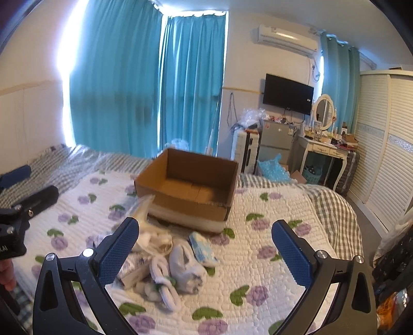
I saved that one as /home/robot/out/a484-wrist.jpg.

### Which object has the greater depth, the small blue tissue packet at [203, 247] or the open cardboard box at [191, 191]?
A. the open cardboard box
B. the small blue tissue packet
A.

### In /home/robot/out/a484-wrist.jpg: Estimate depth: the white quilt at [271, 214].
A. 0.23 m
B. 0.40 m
B.

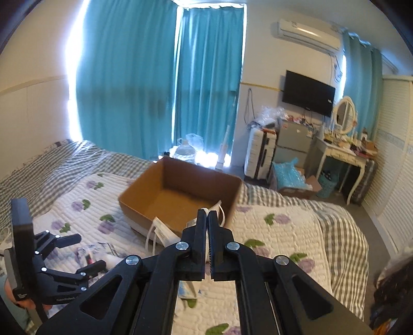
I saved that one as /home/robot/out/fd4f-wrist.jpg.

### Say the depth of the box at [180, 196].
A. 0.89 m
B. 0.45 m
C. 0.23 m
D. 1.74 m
B.

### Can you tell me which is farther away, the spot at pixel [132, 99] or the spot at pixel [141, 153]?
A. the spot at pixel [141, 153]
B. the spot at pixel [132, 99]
A.

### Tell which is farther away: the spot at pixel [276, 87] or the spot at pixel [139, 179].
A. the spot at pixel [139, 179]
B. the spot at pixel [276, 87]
B.

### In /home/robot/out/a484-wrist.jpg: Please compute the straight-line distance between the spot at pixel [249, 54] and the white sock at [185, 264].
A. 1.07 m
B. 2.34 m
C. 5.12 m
B.

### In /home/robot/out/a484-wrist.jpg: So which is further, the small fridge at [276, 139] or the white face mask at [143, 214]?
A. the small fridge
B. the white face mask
A.

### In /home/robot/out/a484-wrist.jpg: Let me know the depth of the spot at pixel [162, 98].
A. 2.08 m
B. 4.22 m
A.

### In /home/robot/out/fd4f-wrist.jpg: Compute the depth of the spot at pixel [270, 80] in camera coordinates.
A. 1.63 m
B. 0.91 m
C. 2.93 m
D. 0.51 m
A.

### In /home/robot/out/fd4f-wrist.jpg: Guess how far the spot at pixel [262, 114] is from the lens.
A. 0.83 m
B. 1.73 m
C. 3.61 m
B.

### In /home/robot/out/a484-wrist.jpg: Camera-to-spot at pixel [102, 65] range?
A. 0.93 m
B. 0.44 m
A.

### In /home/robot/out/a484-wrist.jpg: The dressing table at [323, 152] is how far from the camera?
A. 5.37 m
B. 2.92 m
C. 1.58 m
C.

